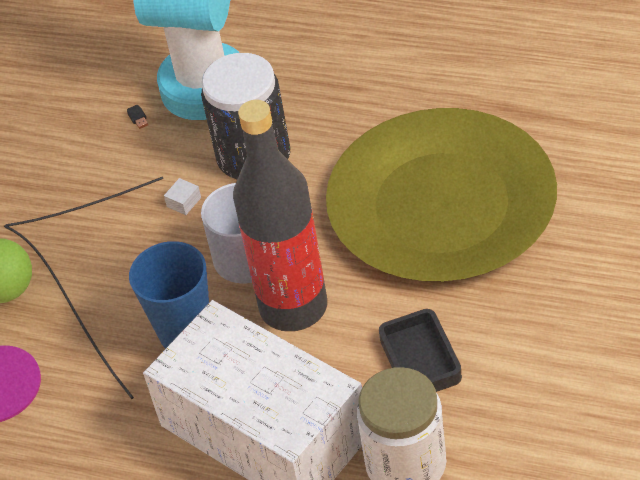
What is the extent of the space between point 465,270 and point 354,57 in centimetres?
38.2

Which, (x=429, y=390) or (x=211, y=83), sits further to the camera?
(x=211, y=83)

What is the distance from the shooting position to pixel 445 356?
1709 mm

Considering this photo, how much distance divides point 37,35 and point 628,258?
2.717 ft

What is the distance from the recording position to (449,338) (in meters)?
1.727

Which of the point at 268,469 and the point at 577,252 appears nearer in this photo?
the point at 268,469

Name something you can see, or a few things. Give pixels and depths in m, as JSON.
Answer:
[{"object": "plug", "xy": [137, 116], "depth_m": 1.982}, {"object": "bottle", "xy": [277, 228], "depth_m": 1.625}]

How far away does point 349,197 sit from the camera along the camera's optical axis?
6.074 feet

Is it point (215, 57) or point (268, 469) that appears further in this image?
point (215, 57)

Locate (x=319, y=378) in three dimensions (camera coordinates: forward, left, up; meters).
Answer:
(1.594, 0.000, -0.135)

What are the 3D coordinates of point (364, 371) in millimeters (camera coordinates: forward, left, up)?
(1712, -47, -138)

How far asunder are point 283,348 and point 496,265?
274mm

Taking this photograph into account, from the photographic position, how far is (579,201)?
1828mm

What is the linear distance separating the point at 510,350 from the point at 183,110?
52.1 centimetres

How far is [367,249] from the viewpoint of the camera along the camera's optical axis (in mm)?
1795

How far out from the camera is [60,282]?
1836 mm

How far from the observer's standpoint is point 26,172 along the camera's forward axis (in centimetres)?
195.3

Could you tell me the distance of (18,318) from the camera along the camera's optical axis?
71.24 inches
